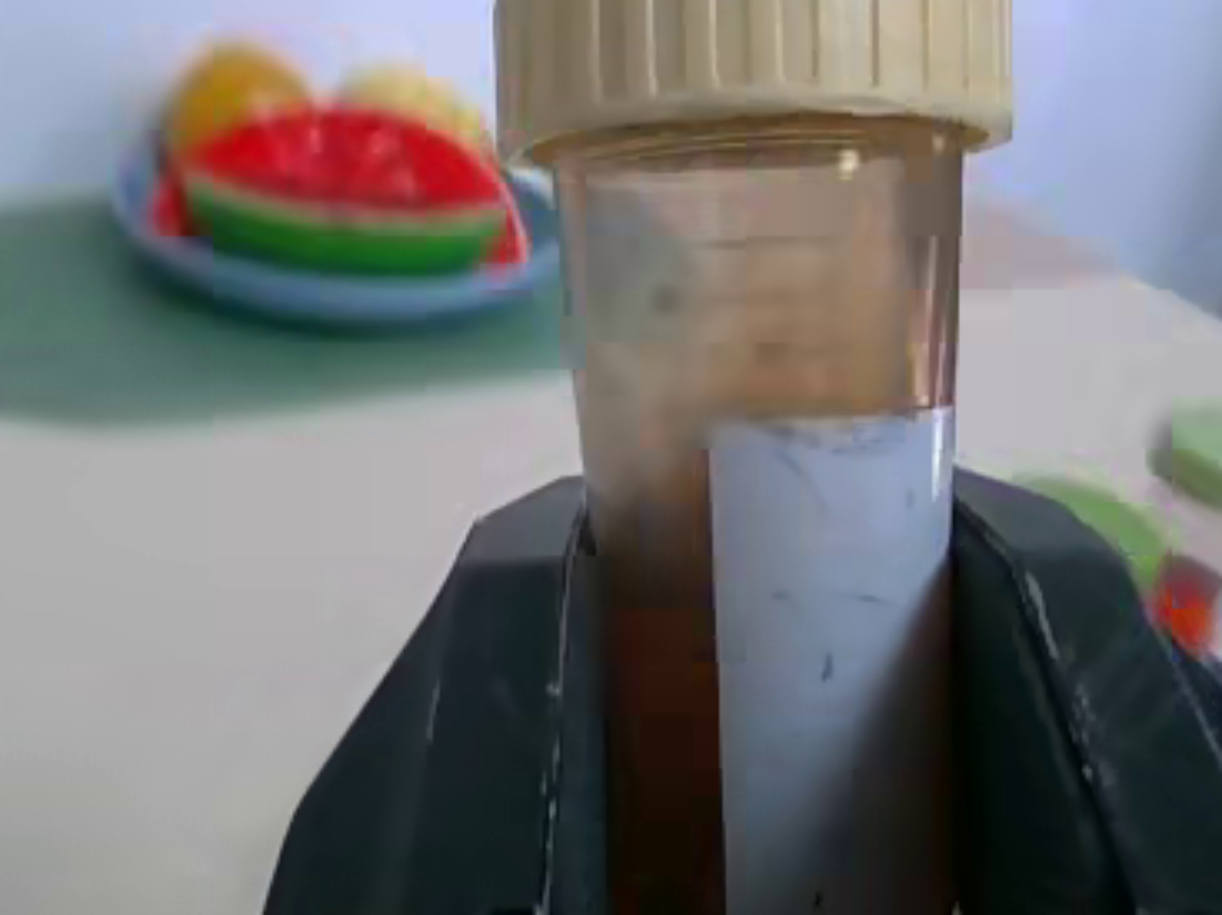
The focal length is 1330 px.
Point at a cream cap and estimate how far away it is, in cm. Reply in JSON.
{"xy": [710, 11], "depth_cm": 7.4}
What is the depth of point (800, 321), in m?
0.08
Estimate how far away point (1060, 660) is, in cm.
6.9
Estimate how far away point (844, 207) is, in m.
0.08
